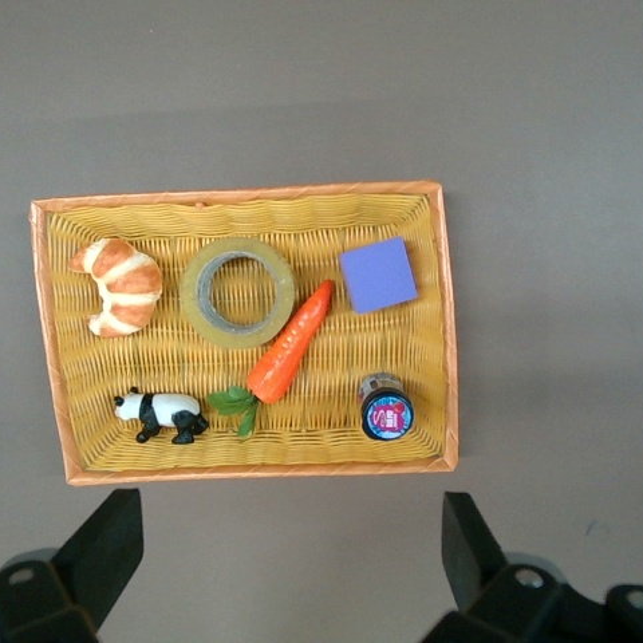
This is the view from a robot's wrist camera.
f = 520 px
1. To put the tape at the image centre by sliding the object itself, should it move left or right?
Right
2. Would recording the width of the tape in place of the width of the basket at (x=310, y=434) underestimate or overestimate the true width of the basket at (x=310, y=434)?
Underestimate
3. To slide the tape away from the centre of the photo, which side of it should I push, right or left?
Right
